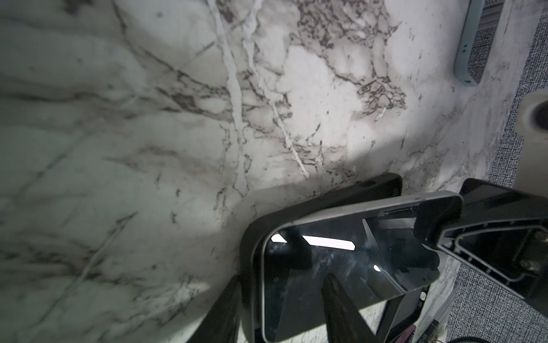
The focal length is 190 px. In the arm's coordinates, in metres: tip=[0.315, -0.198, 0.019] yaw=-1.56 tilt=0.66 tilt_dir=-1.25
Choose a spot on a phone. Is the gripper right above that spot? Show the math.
Phone: at (358, 242)
Where the gripper would land: (279, 286)
Offset right in the picture ≈ 0.050 m
Offset up in the picture ≈ 0.008 m
Picture right, in the arm's axes = (cos(yaw), sin(yaw)) = (cos(-1.56), sin(-1.56)) = (0.011, -1.000)
Picture up, in the arm's axes = (-sin(yaw), cos(yaw)) = (1.000, 0.011)
Move = offset right × picture right + offset up × picture up = 0.050 × (0.011, -1.000) + 0.008 × (1.000, 0.011) = (0.009, -0.050) m
Goal = tip + move = (0.315, -0.198) + (0.009, -0.050) = (0.324, -0.248) m
Length of the move = √(0.009² + (-0.050)²) = 0.051 m
Lined up (within 0.02 m)? 0.051 ≥ 0.02, so no
